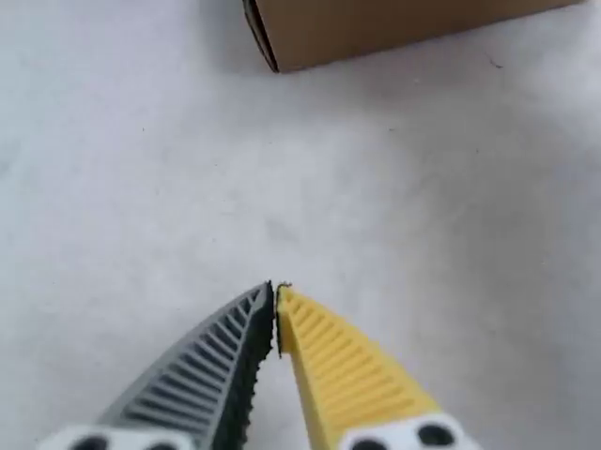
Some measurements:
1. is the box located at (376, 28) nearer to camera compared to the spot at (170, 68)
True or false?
true
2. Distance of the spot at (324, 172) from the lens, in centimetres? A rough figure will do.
about 19 centimetres
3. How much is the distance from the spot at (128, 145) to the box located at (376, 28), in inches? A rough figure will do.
about 5 inches
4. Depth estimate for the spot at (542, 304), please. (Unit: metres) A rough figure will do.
about 0.15 metres
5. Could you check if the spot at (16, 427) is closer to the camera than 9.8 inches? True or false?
true
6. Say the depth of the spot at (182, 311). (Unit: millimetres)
about 172 millimetres
